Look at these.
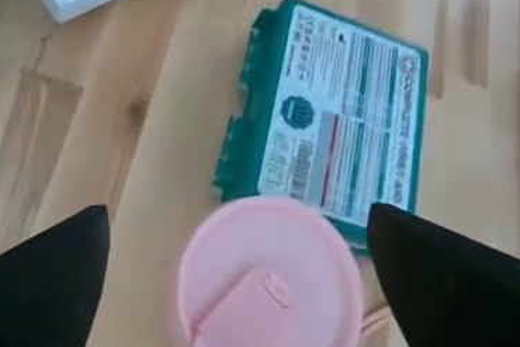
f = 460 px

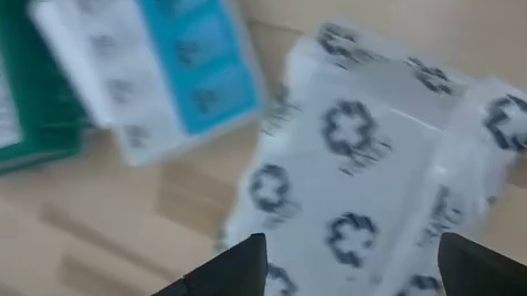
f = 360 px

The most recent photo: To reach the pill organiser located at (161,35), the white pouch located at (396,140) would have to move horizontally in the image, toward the left.
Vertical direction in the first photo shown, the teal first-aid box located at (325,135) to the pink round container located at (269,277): down.
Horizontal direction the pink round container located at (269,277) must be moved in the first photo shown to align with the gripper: left.
